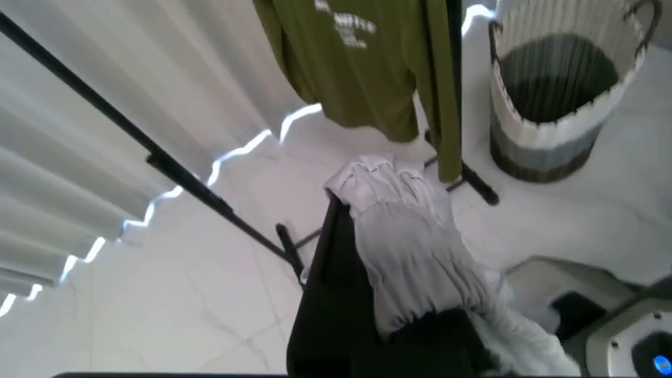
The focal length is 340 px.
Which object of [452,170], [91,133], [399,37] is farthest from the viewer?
[91,133]

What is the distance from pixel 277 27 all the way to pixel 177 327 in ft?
3.793

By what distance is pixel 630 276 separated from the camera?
3.149ft

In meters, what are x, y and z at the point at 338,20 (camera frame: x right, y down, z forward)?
(0.010, -0.327, 0.651)

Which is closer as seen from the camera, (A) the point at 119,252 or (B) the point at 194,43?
(B) the point at 194,43

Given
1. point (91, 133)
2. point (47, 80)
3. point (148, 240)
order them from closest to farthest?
1. point (47, 80)
2. point (91, 133)
3. point (148, 240)

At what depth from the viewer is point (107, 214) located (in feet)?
5.148

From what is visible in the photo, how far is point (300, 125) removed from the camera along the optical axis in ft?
5.406

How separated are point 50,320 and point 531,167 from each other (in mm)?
2048

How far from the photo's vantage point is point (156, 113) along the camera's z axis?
4.439 ft

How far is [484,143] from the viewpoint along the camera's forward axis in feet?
4.275

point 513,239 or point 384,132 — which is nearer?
point 384,132

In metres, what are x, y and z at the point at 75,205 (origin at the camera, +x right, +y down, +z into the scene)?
(-1.112, 0.061, 1.456)

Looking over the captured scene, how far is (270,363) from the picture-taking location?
113.8 centimetres

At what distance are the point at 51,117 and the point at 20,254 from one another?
729 millimetres

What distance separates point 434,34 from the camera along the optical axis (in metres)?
0.572

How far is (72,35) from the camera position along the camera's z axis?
104.6 cm

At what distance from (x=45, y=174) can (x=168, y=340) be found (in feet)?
2.622

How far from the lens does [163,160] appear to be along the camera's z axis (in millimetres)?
708

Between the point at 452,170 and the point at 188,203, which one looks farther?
the point at 188,203

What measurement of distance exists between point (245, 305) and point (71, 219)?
895 mm

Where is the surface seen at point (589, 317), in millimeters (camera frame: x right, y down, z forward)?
(559, 277, 739)

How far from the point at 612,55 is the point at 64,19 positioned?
158.1 centimetres
